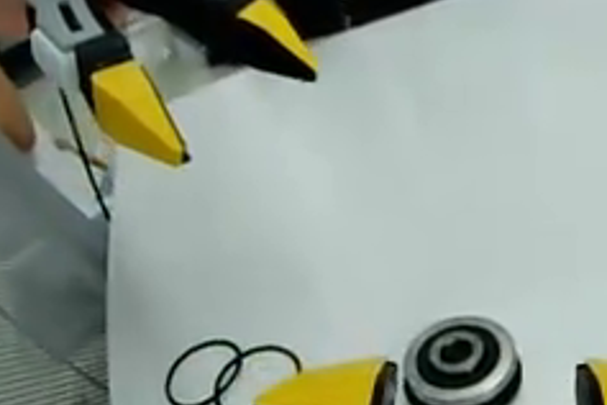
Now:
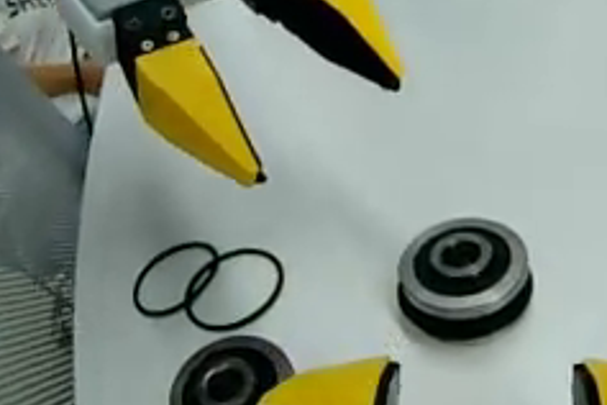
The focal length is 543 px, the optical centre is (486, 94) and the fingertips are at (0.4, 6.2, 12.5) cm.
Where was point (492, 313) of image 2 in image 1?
[486, 401]
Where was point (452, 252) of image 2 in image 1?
[448, 350]
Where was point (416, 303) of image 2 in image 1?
[418, 395]
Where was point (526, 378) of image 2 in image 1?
out of view
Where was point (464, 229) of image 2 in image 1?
[459, 327]
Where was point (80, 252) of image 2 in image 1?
[110, 336]
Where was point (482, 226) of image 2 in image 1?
[475, 324]
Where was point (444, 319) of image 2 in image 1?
out of view
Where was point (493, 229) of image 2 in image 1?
[484, 326]
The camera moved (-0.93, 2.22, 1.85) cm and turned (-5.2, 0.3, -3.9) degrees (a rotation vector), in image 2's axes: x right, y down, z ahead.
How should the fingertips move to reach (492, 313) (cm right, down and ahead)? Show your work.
Match in image 1: (486, 401)
Lens distortion: too large to triangulate
Depth by eye ≈ 15.1 cm
Right of the camera ≈ 0.2 cm
Down from the camera ≈ 6.5 cm
Offset = (right, down, depth) - fingertips = (0.2, 6.5, 15.1) - (0.4, 6.2, 12.5) = (-0.2, 0.3, 2.6) cm
Would closing now pinch that exact spot? no
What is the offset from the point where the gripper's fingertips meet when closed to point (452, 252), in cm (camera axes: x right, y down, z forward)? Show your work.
Match in image 1: (448, 350)
Lens distortion: too large to triangulate
Depth by eye ≈ 17.0 cm
Right of the camera ≈ -1.1 cm
Down from the camera ≈ 5.1 cm
Offset = (right, down, depth) - fingertips = (-1.1, 5.1, 17.0) - (0.4, 6.2, 12.5) = (-1.5, -1.1, 4.5) cm
Would closing now pinch that exact spot? no
